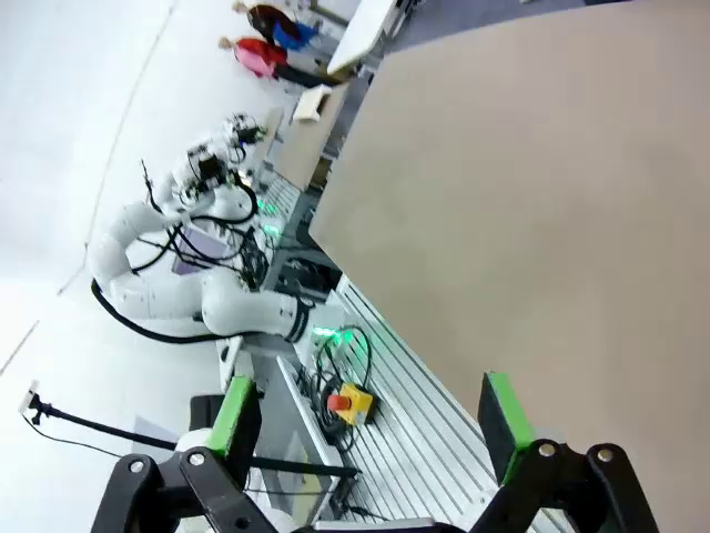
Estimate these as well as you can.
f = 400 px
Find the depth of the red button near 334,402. ~0.843 meters
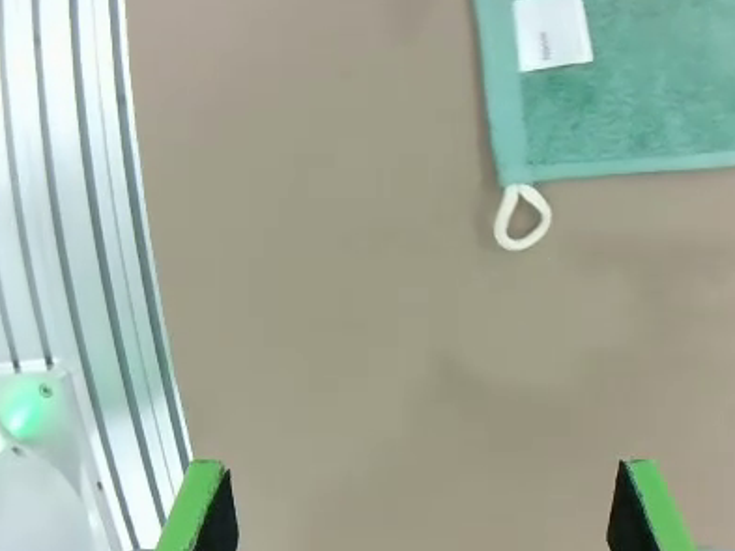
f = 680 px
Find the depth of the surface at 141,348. ~0.457 meters
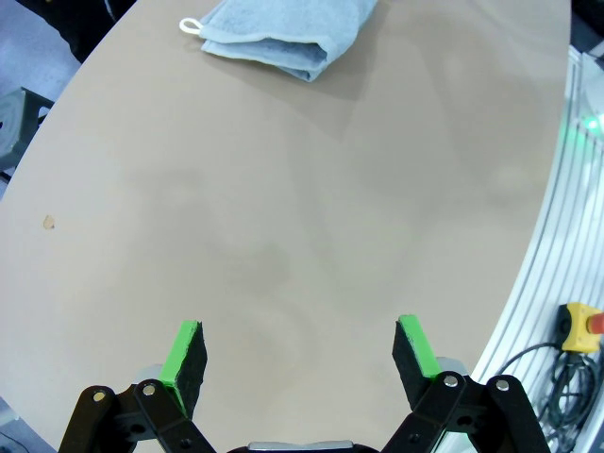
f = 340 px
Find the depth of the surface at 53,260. ~0.315 meters
